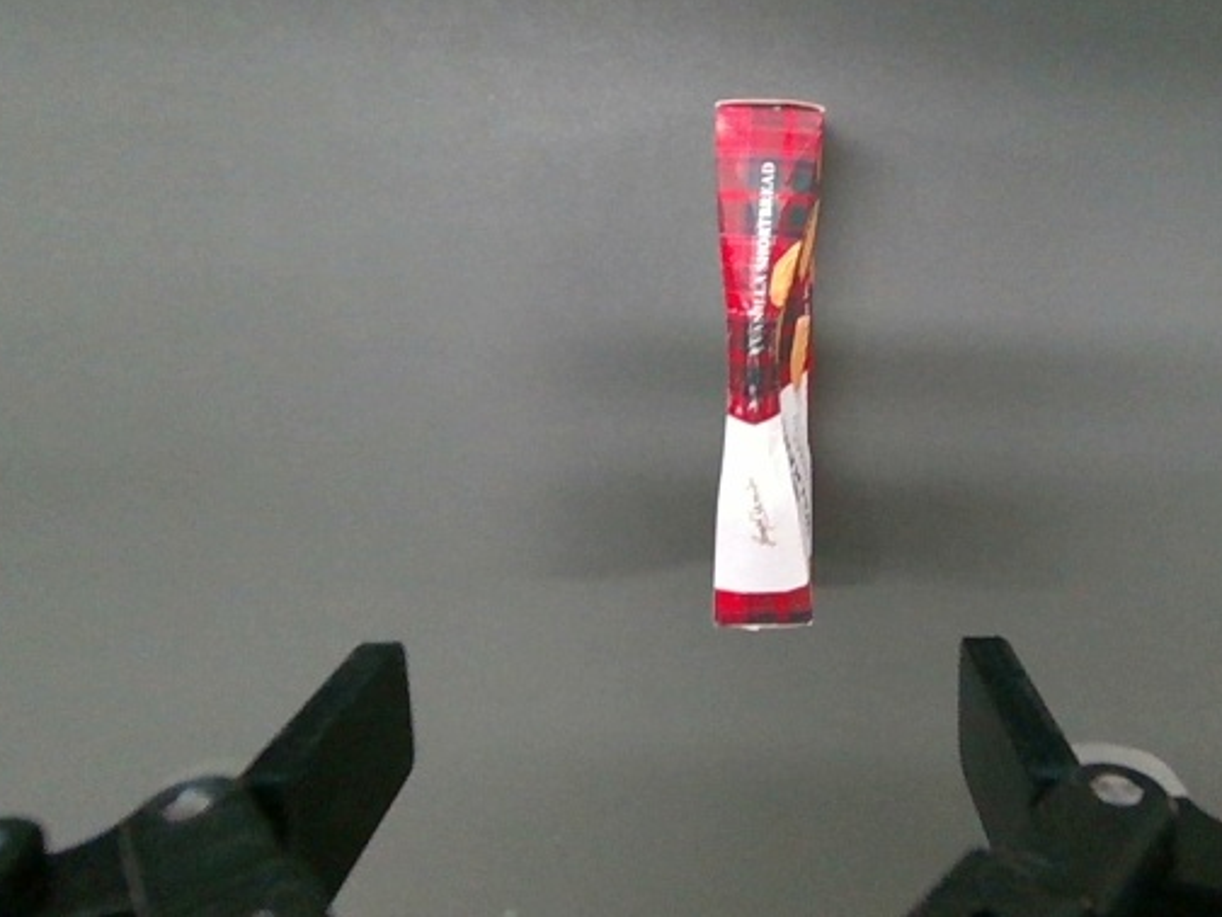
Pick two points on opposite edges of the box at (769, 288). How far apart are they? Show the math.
Real size ≈ 21.1 cm
Opposite edges: (769, 100), (769, 627)
Size in pixels = 627 - 100 = 527 px
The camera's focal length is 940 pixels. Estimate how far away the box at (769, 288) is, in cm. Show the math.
Depth = focal length × real size / size in pixels = 940 × 21.1 / 527 = 37.6 cm
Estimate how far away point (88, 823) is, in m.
0.52
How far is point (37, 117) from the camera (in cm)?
45.7
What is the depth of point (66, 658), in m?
0.51
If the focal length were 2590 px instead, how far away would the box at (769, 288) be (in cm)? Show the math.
Depth = focal length × real size / size in pixels = 2590 × 21.1 / 527 = 103.7 cm
